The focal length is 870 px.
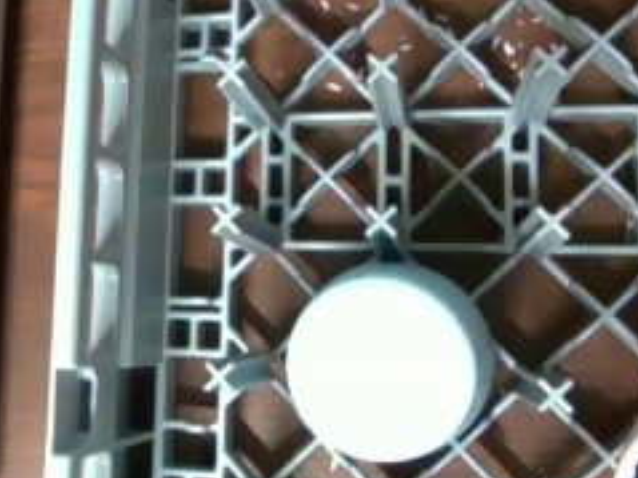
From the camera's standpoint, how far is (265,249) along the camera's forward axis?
0.352m

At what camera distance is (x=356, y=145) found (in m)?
0.380

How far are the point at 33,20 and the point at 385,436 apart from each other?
0.276 metres

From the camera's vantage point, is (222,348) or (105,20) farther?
(222,348)

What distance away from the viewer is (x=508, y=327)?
372 mm

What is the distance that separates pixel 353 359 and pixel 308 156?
0.127 meters

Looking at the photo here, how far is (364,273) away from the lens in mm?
283

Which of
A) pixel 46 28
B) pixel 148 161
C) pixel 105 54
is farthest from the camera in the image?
pixel 46 28

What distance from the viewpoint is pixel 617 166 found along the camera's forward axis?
0.361m

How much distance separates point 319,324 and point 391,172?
11.9 cm

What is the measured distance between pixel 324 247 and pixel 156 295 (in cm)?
7.5

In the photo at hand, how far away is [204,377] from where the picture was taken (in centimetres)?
38.0

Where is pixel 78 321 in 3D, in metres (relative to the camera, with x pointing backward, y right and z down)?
(-0.300, -0.086, 0.030)

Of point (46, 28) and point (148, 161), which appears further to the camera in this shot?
point (46, 28)

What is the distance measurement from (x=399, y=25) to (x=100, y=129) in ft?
0.474

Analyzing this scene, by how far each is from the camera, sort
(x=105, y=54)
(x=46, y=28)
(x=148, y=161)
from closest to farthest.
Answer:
(x=105, y=54) < (x=148, y=161) < (x=46, y=28)

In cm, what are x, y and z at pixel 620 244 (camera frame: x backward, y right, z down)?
(-36.3, 11.6, 0.2)

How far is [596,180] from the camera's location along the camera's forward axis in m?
0.358

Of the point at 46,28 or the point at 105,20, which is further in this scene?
the point at 46,28

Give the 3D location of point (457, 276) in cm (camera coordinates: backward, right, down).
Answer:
(-37.1, 5.5, 1.5)

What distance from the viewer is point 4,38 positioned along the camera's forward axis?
0.414 meters

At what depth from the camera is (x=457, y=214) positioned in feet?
1.220
